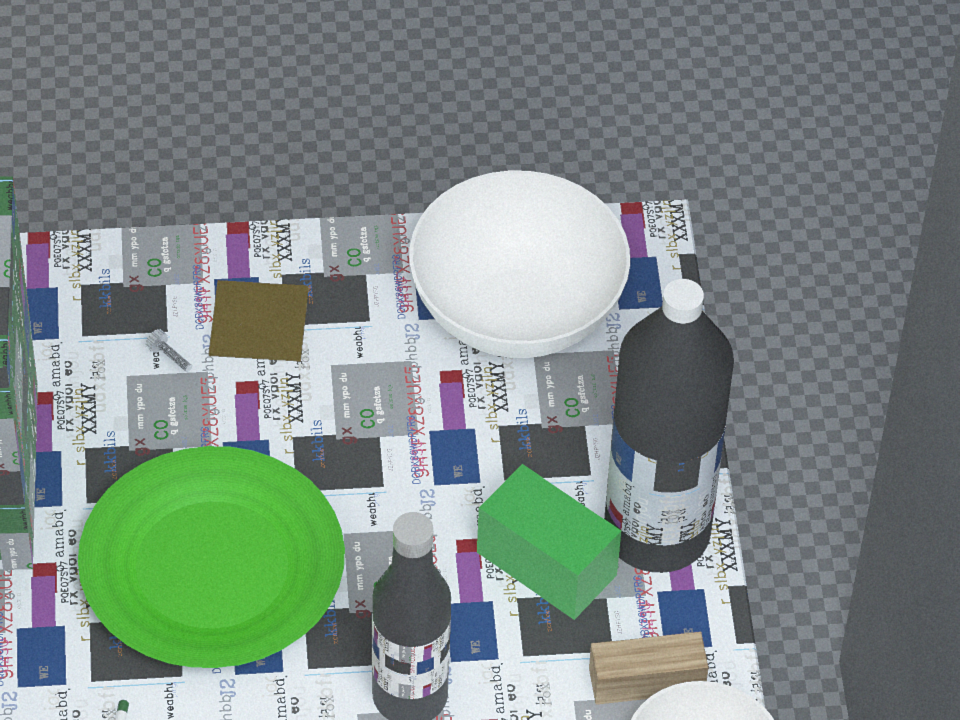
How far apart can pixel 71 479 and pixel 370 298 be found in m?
0.309

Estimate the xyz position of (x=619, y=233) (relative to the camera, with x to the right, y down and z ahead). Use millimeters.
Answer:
(118, -107, 3133)

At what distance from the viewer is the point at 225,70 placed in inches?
172.25

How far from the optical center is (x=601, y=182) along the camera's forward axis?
4287mm

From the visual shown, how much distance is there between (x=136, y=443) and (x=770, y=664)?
104.6 cm

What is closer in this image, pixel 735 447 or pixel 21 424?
pixel 21 424

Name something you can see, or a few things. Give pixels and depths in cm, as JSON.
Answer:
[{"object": "bottle", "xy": [411, 627], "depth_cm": 280.6}, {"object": "block", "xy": [548, 541], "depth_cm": 294.7}]

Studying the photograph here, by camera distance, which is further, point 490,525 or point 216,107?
point 216,107

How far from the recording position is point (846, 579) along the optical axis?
13.017ft

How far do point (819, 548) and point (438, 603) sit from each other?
4.099 feet

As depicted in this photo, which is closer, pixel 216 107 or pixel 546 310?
pixel 546 310

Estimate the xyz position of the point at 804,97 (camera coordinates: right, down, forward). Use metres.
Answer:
(0.382, -0.309, 4.372)

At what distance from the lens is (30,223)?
423.0 cm

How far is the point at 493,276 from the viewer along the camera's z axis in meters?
3.182

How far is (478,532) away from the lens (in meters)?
2.993

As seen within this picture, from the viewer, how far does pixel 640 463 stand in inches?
114.11

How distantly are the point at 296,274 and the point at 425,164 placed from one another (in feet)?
3.700

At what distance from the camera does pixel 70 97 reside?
434.4 cm
